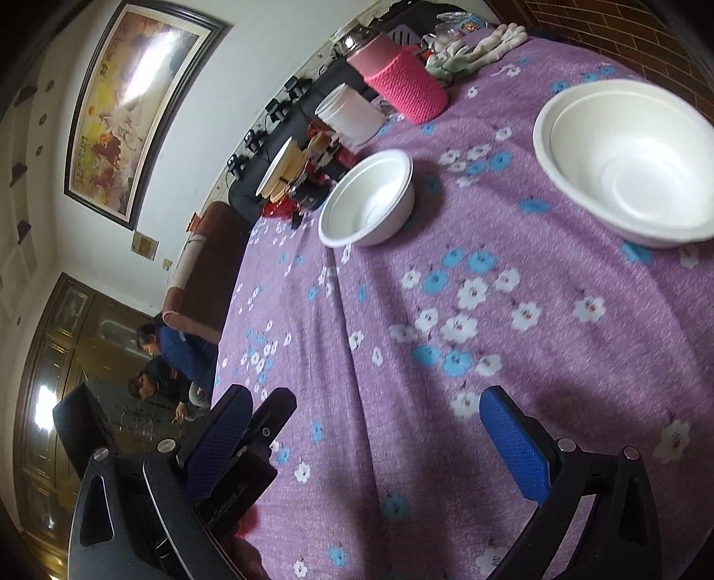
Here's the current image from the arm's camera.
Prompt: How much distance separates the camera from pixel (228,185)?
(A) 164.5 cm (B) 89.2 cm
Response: A

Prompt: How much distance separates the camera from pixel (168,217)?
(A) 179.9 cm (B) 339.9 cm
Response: A

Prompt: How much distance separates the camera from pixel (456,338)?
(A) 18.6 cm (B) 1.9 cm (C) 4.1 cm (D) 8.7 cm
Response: A

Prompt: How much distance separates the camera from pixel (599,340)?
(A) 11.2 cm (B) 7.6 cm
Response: A

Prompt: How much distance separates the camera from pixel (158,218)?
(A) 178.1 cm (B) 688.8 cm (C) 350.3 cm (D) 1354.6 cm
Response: A

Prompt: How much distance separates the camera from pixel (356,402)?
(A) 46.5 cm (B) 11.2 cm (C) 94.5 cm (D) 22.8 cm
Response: D

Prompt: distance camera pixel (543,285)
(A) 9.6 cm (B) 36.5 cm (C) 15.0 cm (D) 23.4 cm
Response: C

